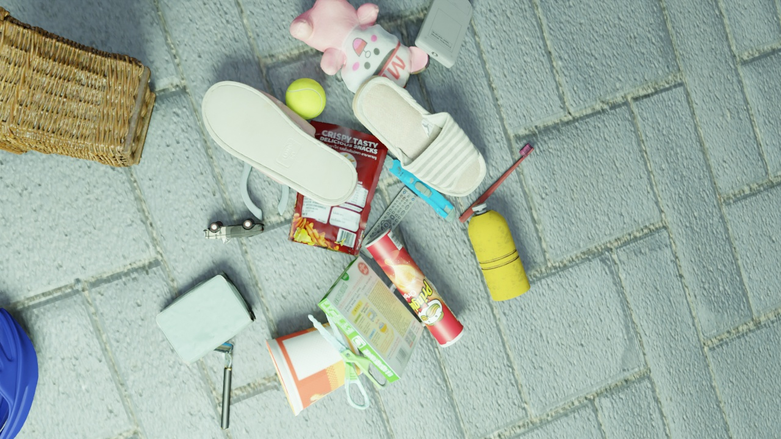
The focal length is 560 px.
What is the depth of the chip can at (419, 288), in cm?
93.1
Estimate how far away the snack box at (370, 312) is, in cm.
88.7
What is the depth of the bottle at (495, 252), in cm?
96.9
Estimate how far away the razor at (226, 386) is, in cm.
90.8
